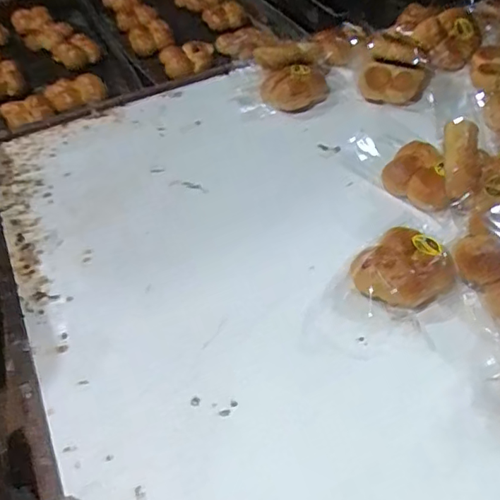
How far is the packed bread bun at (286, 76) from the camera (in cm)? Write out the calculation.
Opposite edges: (259, 87), (328, 87)
True size ≈ 12.7 cm
Apparent size = 328 − 259 = 69 px
Focal length ≈ 520 px
Distance = focal length × true size / apparent size = 520 × 12.7 / 69 = 95.7 cm
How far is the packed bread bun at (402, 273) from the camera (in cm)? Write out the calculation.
Opposite edges: (349, 269), (455, 269)
True size ≈ 13.0 cm
Apparent size = 455 − 349 = 106 px
Distance = focal length × true size / apparent size = 520 × 13.0 / 106 = 63.8 cm
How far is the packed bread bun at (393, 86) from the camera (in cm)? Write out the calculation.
Opposite edges: (357, 78), (424, 88)
True size ≈ 12.0 cm
Apparent size = √((424 − 357)² + (88 − 78)²) = 68 px
Distance = focal length × true size / apparent size = 520 × 12.0 / 68 = 91.8 cm
